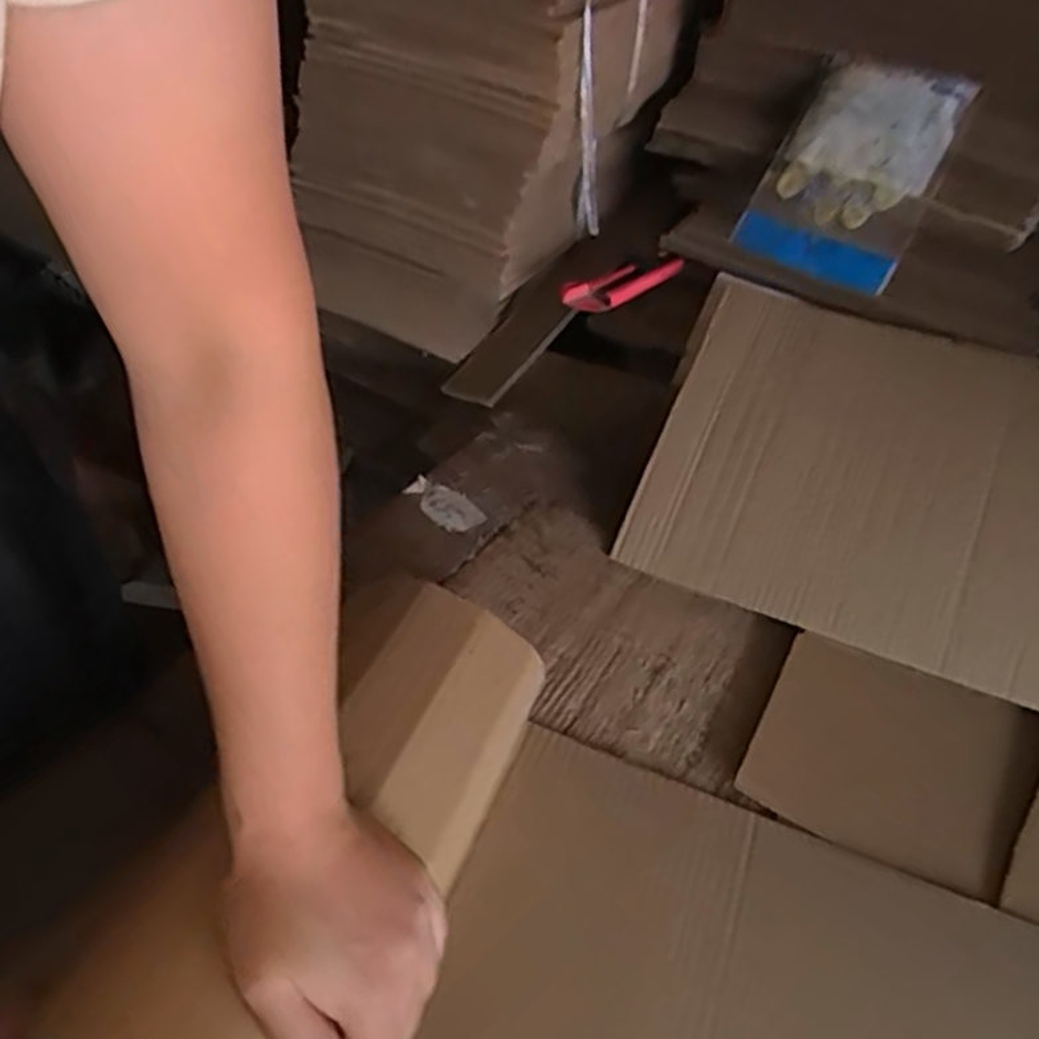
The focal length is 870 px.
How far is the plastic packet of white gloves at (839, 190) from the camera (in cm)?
71.1
